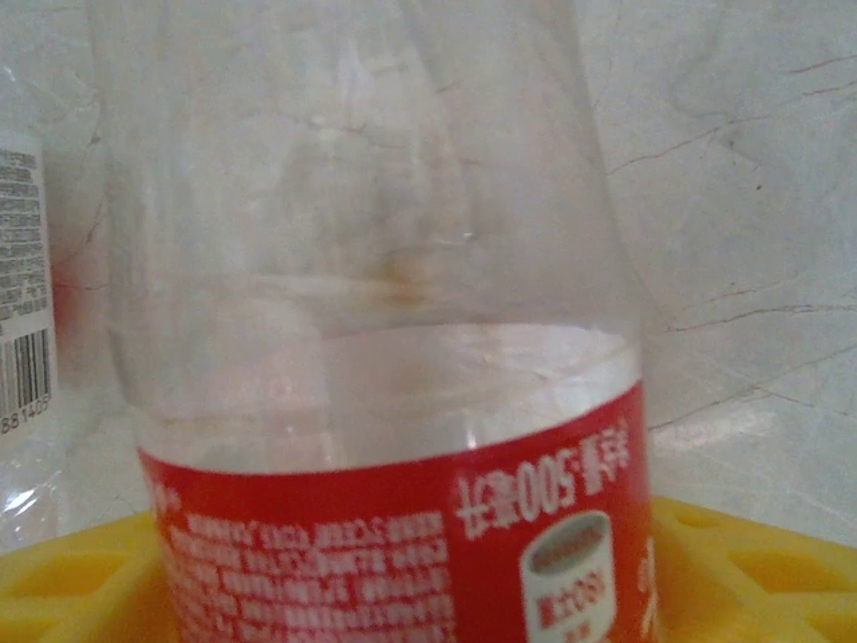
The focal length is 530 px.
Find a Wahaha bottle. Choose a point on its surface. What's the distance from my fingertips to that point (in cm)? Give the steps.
Where the fingertips would meet: at (425, 522), depth ≈ 9.3 cm
Wahaha bottle: at (372, 308), depth ≈ 9.9 cm
Forward = object depth - fingertip depth = 9.9 - 9.3 = 0.6 cm
Right of the fingertips ≈ -1.0 cm
Down from the fingertips ≈ -3.8 cm
Distance = √(forward² + right² + down²) = √(0.6² + (-1.0)² + (-3.8)²) = 4.0 cm
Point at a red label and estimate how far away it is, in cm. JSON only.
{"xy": [518, 539], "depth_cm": 5.3}
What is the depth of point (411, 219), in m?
0.10
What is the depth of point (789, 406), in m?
0.10
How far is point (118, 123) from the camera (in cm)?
9.6
